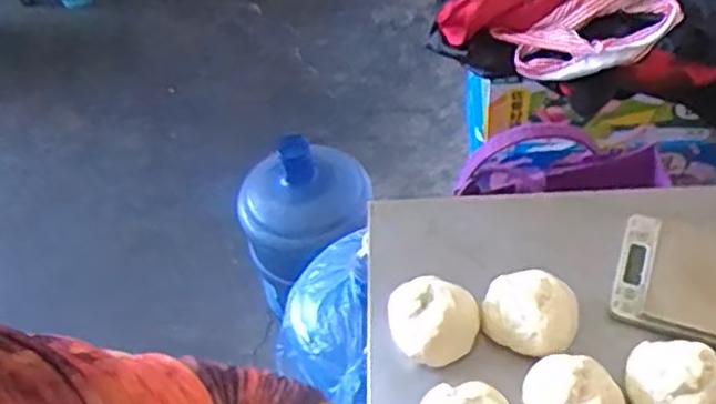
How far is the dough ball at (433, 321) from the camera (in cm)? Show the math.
Edges: (387, 319), (480, 319)
Real size ≈ 7.4 cm
Size in pixels = 480 - 387 = 93 px
Focal length ≈ 750 px
Depth = focal length · real size / size in pixels = 750 · 7.4 / 93 = 59.7 cm
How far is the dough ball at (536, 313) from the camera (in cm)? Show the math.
Edges: (480, 312), (579, 312)
Real size ≈ 7.8 cm
Size in pixels = 579 - 480 = 99 px
Depth = focal length · real size / size in pixels = 750 · 7.8 / 99 = 59.1 cm
